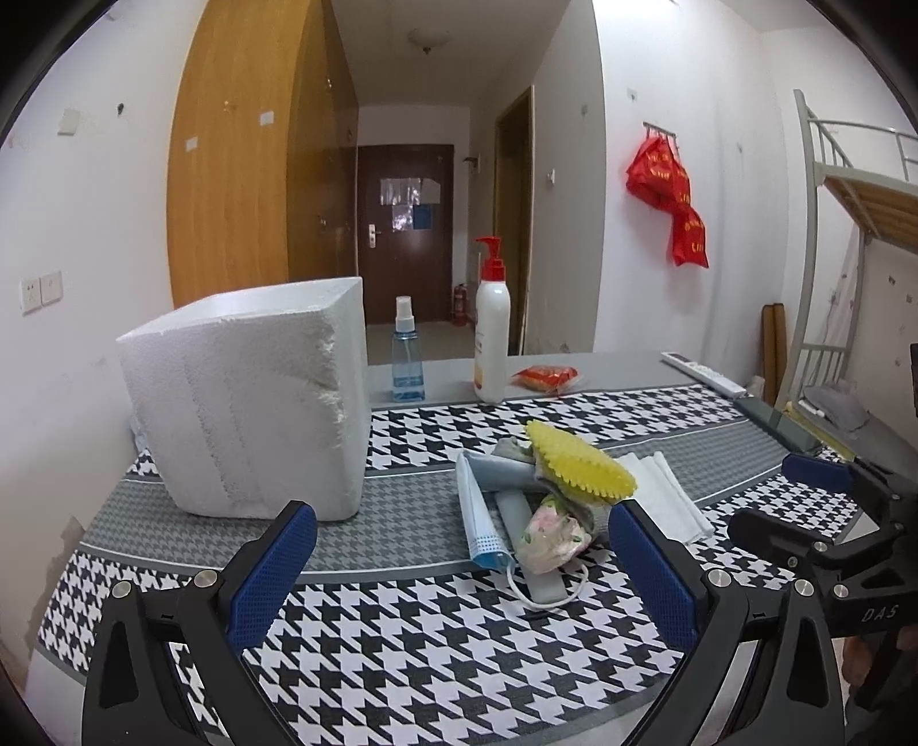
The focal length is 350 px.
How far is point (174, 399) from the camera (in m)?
0.184
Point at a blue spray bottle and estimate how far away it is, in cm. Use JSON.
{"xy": [408, 362], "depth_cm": 42.5}
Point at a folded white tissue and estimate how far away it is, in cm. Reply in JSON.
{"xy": [671, 493], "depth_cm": 26.9}
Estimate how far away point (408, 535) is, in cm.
24.2
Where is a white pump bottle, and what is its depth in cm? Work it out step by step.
Location: (491, 332)
Edges: (490, 403), (495, 236)
Apparent size = sqrt((495 - 490)**2 + (403 - 236)**2) = 167 px
Real size ~ 20.1 cm
Depth = focal length * real size / apparent size = 350 * 20.1 / 167 = 42.1 cm
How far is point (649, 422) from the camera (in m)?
0.393
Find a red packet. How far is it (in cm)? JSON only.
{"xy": [545, 378], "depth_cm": 46.4}
